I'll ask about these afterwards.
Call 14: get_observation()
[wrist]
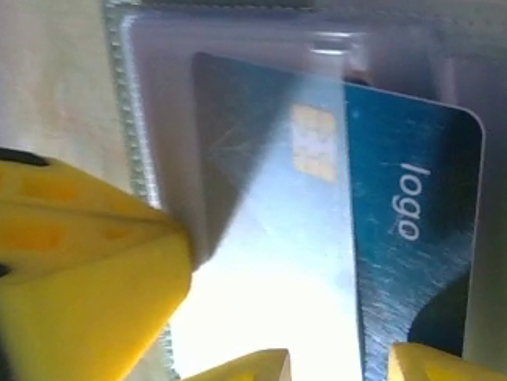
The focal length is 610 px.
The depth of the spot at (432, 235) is 0.08 m.
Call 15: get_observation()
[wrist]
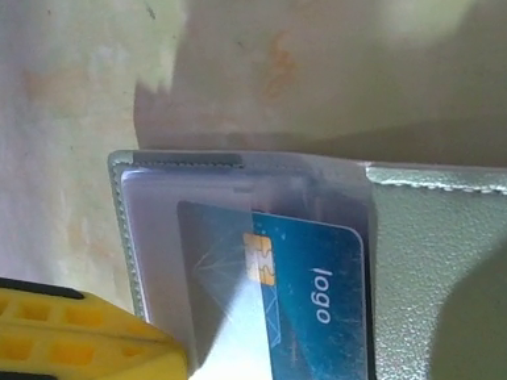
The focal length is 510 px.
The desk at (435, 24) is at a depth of 0.08 m.
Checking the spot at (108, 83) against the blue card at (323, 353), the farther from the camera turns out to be the spot at (108, 83).
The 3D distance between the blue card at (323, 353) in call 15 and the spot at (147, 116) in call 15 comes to 0.09 m.
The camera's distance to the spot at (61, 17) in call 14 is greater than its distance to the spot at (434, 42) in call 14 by 0.09 m.
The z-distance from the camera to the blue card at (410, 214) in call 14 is 0.08 m.
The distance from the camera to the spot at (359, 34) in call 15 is 0.09 m.
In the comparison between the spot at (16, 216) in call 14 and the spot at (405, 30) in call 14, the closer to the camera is the spot at (405, 30) in call 14.
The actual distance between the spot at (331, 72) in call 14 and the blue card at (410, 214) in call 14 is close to 0.02 m.
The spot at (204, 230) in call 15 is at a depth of 0.12 m.
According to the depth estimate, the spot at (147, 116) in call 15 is 0.16 m from the camera.
